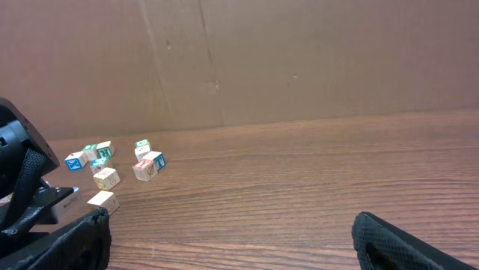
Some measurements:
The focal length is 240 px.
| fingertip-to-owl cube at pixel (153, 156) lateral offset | Left 17.3 cm. |
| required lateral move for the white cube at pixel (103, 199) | Left. |
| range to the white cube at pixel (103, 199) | 38.5 cm. |
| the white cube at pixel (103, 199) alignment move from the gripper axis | Left 21.5 cm; down 18.4 cm. |
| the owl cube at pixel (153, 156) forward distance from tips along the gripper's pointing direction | 35.8 cm. |
